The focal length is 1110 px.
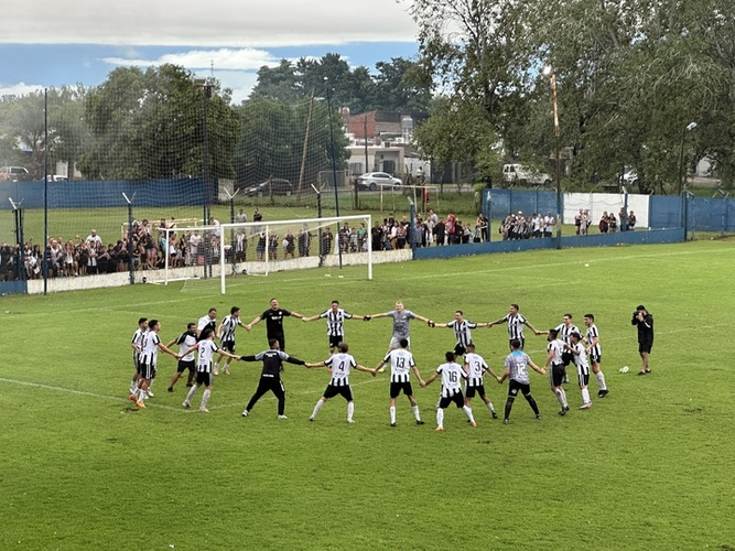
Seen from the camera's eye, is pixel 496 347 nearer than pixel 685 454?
No

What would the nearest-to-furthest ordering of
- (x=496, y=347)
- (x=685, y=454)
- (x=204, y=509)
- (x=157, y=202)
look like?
(x=204, y=509) → (x=685, y=454) → (x=496, y=347) → (x=157, y=202)

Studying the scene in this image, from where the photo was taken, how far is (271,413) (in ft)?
78.2

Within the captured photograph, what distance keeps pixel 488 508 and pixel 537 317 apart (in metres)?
20.0

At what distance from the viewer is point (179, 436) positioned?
21.9 meters

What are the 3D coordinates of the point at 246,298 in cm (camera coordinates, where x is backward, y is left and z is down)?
(-4191, 457, 85)

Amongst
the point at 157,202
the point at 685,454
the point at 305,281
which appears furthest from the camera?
the point at 157,202

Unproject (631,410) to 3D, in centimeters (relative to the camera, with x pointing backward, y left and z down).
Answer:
(-2409, -571, 291)

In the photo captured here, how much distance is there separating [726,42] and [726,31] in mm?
881

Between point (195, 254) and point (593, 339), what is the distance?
87.6 ft

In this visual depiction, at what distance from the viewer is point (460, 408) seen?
902 inches

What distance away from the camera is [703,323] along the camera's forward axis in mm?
36023

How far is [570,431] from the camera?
2235 centimetres

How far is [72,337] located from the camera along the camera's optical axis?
109 ft

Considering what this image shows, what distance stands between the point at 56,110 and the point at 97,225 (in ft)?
46.0

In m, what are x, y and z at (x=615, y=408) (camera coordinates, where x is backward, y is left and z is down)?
(-24.36, -5.41, 2.90)

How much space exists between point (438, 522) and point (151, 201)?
1952 inches

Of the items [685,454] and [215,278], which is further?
[215,278]

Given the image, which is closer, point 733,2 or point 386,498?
point 386,498

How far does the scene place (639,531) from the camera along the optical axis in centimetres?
1648

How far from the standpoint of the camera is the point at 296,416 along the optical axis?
23591mm

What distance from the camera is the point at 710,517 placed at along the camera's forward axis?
17.2 metres

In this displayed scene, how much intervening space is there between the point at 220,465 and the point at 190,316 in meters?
17.8
